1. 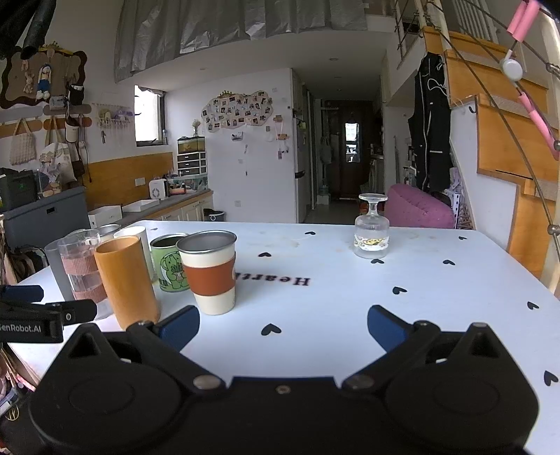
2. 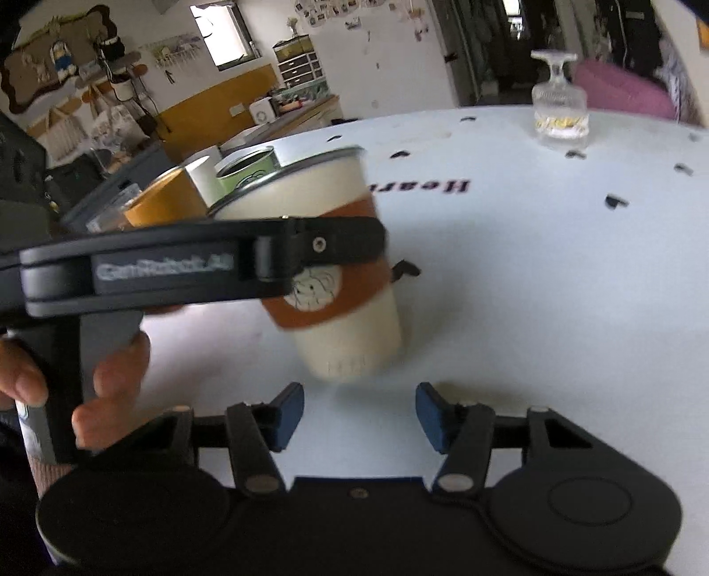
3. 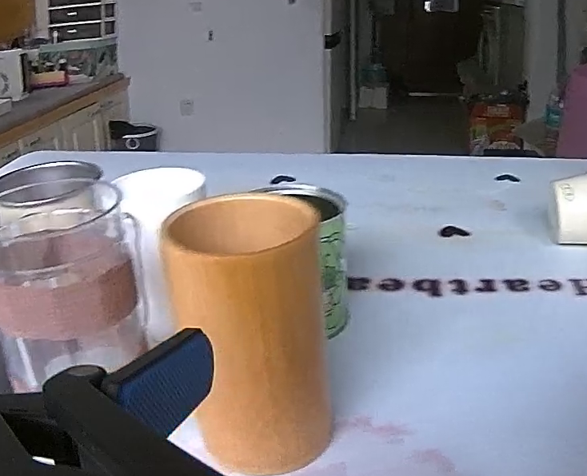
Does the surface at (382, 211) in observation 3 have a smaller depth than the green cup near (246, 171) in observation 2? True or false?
false
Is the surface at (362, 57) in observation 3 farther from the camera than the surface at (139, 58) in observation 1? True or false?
true
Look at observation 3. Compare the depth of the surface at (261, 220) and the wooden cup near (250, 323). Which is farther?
the surface at (261, 220)
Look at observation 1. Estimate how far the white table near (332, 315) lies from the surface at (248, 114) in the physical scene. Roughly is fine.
9 ft
